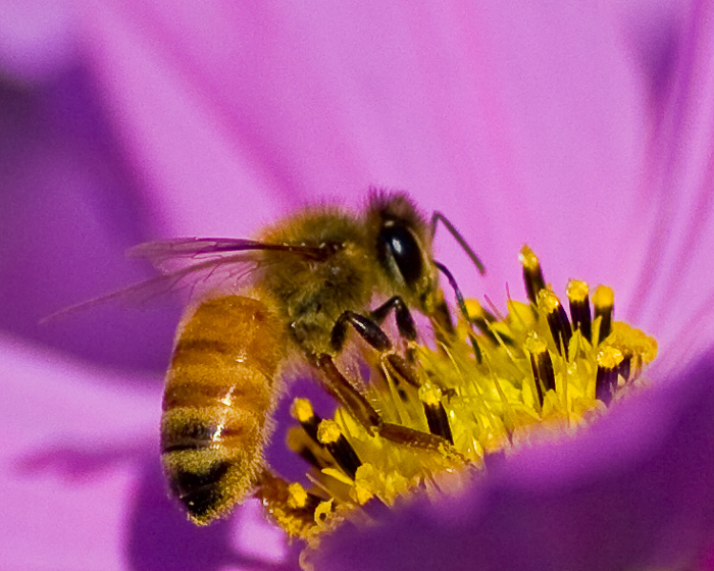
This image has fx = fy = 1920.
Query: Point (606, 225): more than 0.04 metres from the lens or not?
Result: Yep.
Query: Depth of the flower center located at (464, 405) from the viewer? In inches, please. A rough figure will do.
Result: Roughly 2 inches.
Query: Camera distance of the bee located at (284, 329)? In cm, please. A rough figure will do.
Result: Roughly 6 centimetres.
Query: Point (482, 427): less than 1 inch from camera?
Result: Nope.
